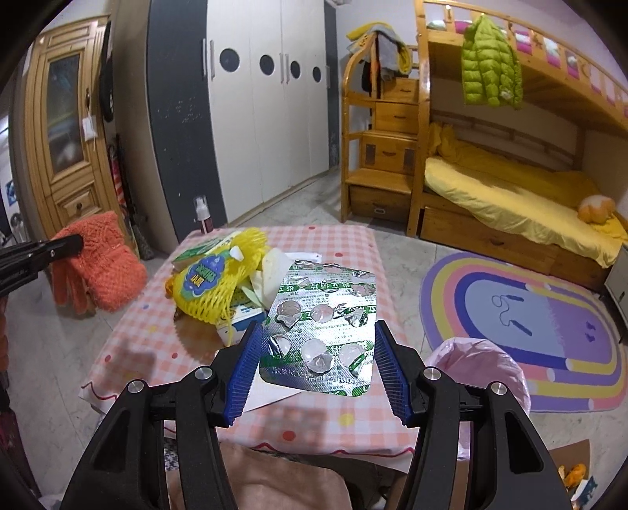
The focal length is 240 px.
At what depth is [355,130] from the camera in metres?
2.444

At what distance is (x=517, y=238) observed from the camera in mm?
1009

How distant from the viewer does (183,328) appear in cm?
30.9

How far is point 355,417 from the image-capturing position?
0.681ft

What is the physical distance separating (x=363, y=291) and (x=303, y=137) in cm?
215.2

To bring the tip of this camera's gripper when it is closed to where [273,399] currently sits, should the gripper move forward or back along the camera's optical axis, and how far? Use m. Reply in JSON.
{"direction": "forward", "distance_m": 0.098}

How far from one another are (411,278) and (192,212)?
3.864ft

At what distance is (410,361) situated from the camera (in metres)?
0.083

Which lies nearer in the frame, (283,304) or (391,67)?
(283,304)

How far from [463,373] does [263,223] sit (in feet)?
4.742

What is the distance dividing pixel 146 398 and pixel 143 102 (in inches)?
50.52

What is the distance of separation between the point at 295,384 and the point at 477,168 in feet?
7.407

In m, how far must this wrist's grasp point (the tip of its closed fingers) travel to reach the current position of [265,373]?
0.037

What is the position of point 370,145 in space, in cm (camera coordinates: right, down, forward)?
(36.5, -83.9, 149.5)

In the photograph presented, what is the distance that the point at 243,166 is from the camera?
4.715ft

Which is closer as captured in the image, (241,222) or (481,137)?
(241,222)

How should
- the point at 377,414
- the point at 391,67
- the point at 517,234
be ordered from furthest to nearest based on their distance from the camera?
the point at 391,67 > the point at 517,234 > the point at 377,414

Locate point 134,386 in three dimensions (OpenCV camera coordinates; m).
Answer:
(-0.062, 0.041, 0.057)

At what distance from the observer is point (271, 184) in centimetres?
175.1

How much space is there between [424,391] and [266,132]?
5.901 feet

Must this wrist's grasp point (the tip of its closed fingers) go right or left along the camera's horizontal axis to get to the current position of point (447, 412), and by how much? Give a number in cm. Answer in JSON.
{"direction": "right", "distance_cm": 3.7}

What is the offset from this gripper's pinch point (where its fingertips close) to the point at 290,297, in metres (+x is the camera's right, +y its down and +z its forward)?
(-0.016, -0.020, 0.003)

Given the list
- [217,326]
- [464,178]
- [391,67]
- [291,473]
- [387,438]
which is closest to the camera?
[291,473]

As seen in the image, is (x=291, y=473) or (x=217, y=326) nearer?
(x=291, y=473)

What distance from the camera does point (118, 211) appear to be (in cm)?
90.3

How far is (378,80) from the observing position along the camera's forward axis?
1.620 metres

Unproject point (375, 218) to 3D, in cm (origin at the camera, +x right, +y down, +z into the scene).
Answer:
(38.5, -32.3, 155.6)
